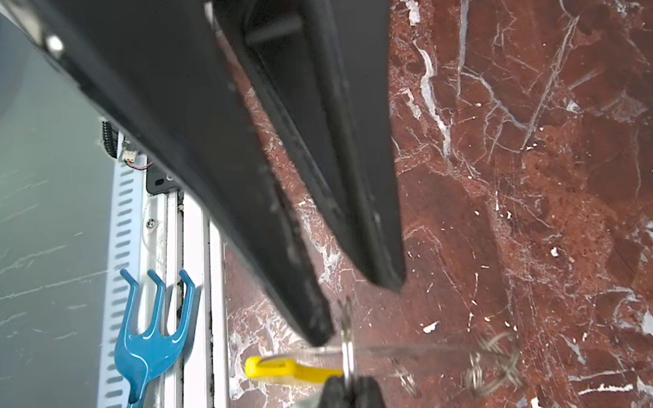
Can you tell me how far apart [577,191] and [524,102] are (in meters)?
0.087

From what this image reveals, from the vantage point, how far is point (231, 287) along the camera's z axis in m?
0.397

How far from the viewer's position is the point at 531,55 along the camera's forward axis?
1.207ft

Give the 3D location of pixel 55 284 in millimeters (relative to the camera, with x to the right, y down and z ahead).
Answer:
(-285, 76, 454)

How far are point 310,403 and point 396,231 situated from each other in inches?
12.28

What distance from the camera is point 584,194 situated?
1.065ft

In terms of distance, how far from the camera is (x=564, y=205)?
1.073ft

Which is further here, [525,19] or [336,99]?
[525,19]

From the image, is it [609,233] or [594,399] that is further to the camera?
[609,233]

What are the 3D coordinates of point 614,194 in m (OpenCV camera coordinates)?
(0.232, -0.008, 0.318)

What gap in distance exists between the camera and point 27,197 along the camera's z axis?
50.4cm

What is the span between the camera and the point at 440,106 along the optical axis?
38.2 cm

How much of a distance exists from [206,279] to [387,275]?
35.7 cm

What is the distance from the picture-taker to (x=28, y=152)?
0.525 m

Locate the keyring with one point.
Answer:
(349, 353)

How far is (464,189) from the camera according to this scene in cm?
35.5

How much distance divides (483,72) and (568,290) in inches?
7.71

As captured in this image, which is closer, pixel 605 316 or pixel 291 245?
pixel 291 245
